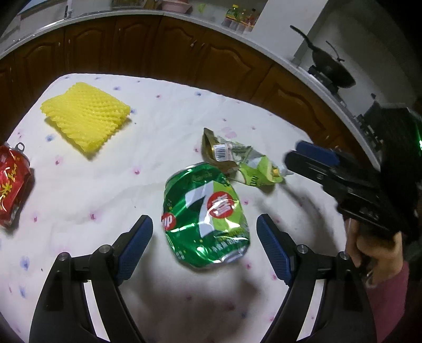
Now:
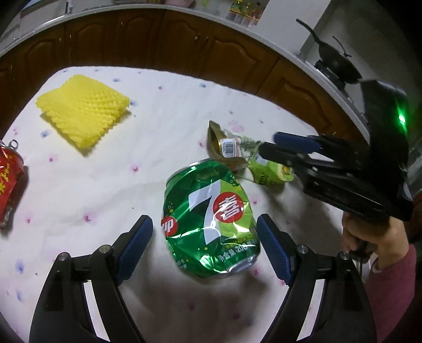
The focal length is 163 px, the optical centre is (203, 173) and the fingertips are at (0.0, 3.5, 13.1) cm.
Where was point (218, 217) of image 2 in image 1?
[212, 213]
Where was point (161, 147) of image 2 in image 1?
[159, 152]
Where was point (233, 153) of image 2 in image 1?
[225, 158]
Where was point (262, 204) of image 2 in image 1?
[253, 204]
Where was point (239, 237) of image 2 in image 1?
[231, 231]
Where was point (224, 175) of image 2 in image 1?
[217, 177]
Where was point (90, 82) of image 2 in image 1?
[92, 90]
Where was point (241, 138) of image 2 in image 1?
[233, 144]
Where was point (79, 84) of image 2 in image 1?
[82, 92]
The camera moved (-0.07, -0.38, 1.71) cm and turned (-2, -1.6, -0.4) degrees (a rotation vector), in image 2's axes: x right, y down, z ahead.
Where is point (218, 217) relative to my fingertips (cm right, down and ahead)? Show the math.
Match in image 1: (212, 213)
Lens distortion: small
Without the rotation = (212, 213) rotated by (2, 1.6, 0.4) degrees = (216, 207)
Shift in y = 207 - 217 = -10 px
Pixels from centre = 207 - 173 = 34 px
Depth = (focal length * move down - pixels from centre * move ahead) / shift = (163 * (-0.38) - 34 * 1.71) / (-10) = (-61.94 - 58.14) / (-10) = -120.08 / (-10) = 12.0 cm
Right of the camera = (x - centre x) * depth / focal length = (218 - 203) * 12.0 / 163 = 1.1 cm
Down from the camera = (y - centre y) * depth / focal length = (217 - 173) * 12.0 / 163 = 3.2 cm
From the fingertips = (right, down, depth) - fingertips = (1.1, 3.2, 12.0) - (0.0, 3.5, 13.1) = (1.1, -0.3, -1.1) cm
If I closed now, would that point be between the fingertips? yes
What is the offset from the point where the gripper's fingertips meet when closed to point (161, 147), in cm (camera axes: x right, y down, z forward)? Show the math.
Match in image 1: (159, 152)
Lens distortion: small
Without the rotation = (159, 152) rotated by (2, 1.6, 0.4) degrees = (164, 146)
Shift in x = 164 - 161 = 3 px, too small to triangulate
Depth: about 17.2 cm
Right of the camera: about -4.6 cm
Down from the camera: about -2.8 cm
From the fingertips = (right, down, depth) - fingertips = (-4.6, -2.8, 17.2) - (0.0, 3.5, 13.1) = (-4.6, -6.3, 4.1) cm
If I closed now, would that point be between the fingertips? no
